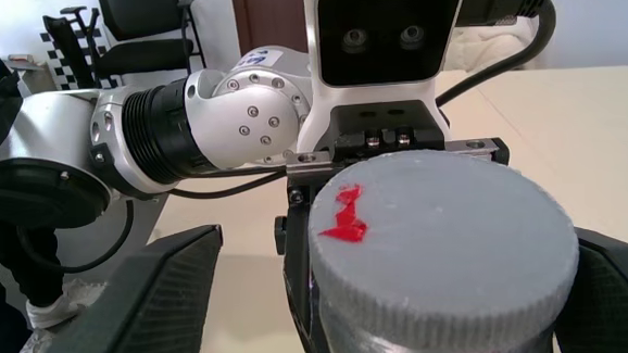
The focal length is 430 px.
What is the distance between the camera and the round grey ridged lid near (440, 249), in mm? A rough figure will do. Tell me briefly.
It's 71 millimetres away.
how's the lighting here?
Bright and fairly even.
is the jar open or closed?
It's closed, with the lid on.
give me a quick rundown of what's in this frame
A jar with a grey ridged lid fills the near right, with black gripper fingers on either side of it. Behind it is a white robot arm with black cables over a pale tabletop. A black chair and part of someone's leg and shoe show in the background on the left.
